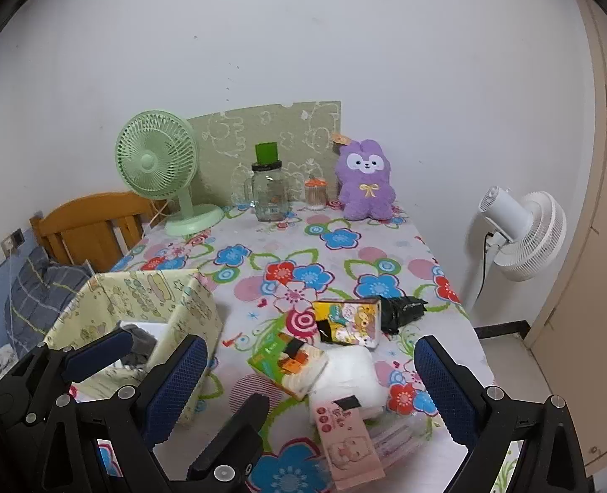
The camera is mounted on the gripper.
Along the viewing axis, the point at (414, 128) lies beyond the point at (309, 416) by 0.398 metres.
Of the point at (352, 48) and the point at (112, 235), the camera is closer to the point at (352, 48).
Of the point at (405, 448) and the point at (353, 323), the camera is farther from the point at (353, 323).
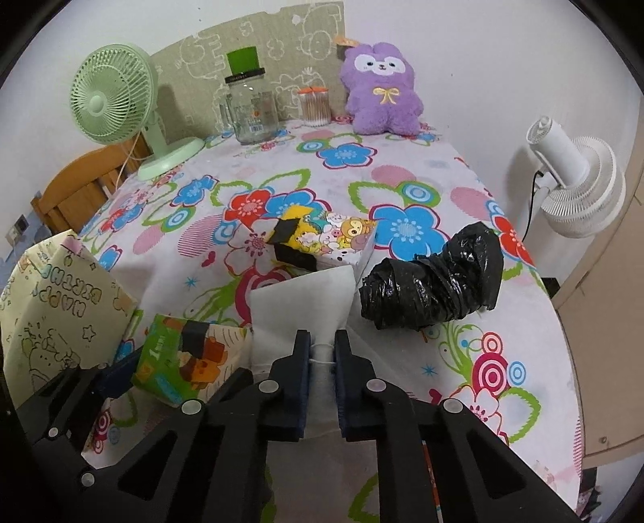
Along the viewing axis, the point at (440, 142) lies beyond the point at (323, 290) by 0.204 metres.
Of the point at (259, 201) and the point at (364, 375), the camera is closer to the point at (364, 375).
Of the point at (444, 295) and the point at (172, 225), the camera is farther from the point at (172, 225).
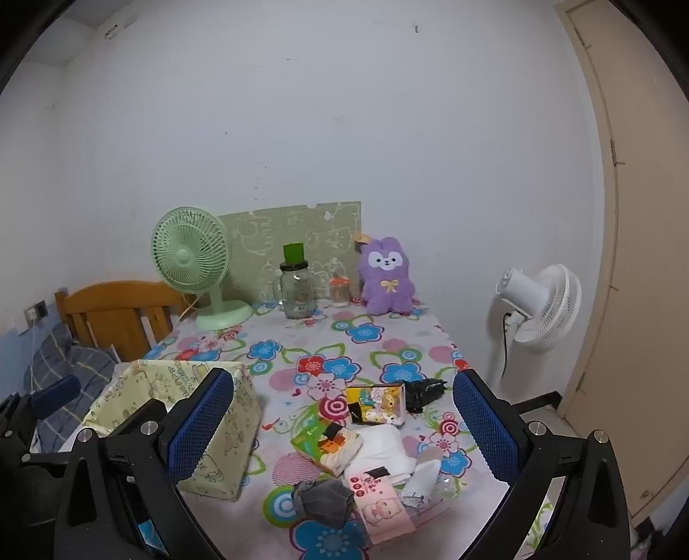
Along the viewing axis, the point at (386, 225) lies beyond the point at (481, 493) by 0.543 metres.
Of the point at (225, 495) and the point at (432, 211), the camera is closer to the point at (225, 495).
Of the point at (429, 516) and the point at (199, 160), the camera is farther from the point at (199, 160).
